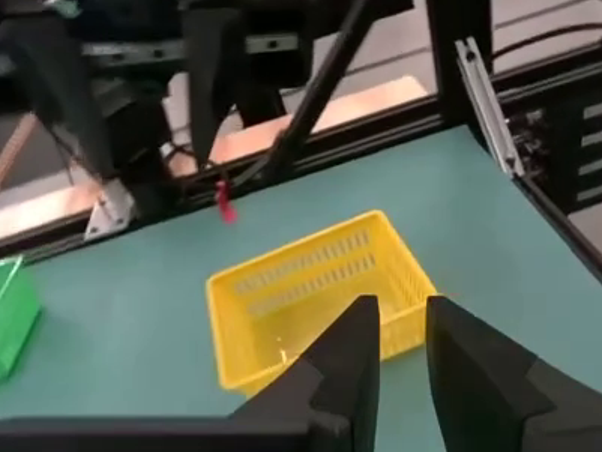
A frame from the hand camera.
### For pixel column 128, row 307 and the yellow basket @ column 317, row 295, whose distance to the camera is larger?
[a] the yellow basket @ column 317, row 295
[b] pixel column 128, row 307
[b] pixel column 128, row 307

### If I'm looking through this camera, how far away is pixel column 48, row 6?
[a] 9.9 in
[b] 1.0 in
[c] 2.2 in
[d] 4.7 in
[a] 9.9 in

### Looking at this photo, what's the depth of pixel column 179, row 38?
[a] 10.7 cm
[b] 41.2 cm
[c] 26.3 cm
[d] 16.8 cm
[c] 26.3 cm

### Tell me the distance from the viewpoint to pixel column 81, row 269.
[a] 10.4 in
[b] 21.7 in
[b] 21.7 in

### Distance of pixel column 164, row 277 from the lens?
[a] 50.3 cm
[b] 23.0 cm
[a] 50.3 cm

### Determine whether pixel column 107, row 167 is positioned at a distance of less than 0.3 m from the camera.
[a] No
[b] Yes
[b] Yes

